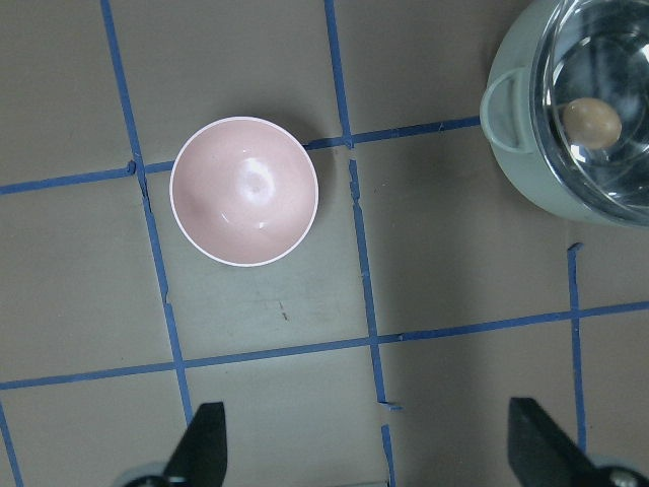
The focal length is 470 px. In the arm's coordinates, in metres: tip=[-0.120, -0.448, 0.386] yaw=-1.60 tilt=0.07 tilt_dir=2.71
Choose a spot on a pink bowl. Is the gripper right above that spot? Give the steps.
Pink bowl: pixel (243, 190)
Going straight down, the gripper lands at: (347, 237)
Gap right in the picture ≈ -0.117 m
Gap up in the picture ≈ 0.055 m
Picture right, in the arm's axes = (cos(yaw), sin(yaw)) = (cos(-1.60), sin(-1.60)) = (-0.029, -1.000)
Picture up, in the arm's axes = (-sin(yaw), cos(yaw)) = (1.000, -0.029)
Move = gap right × picture right + gap up × picture up = -0.117 × (-0.029, -1.000) + 0.055 × (1.000, -0.029) = (0.058, 0.115) m
New position = tip + move = (-0.120, -0.448) + (0.058, 0.115) = (-0.062, -0.333) m
Length of the move = √(0.058² + 0.115²) = 0.129 m
Lined up (within 0.02 m)? 0.129 ≥ 0.02, so no
